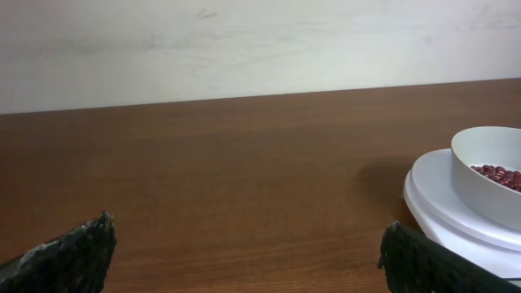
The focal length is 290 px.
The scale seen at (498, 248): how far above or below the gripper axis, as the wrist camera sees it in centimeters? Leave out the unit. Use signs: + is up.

-12.4

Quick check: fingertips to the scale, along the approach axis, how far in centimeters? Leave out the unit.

10.7

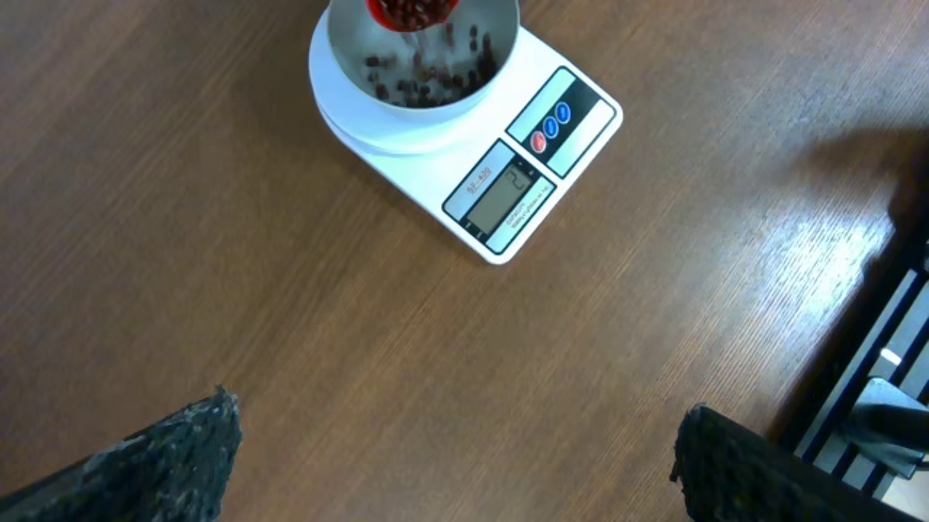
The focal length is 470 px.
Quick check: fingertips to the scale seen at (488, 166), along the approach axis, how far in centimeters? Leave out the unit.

26.6

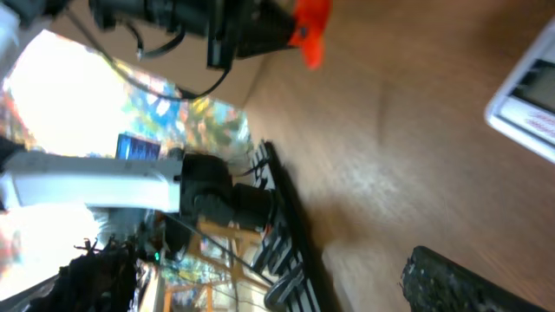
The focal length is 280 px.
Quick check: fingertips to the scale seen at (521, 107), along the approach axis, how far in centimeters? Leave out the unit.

10.0

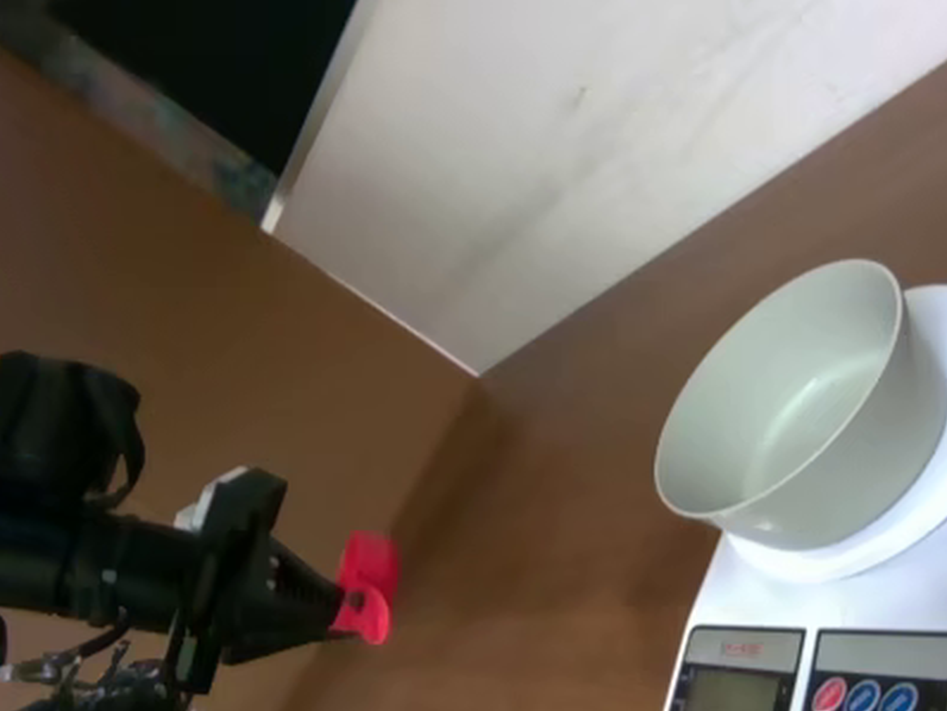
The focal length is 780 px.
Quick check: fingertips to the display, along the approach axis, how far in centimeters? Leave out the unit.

16.4

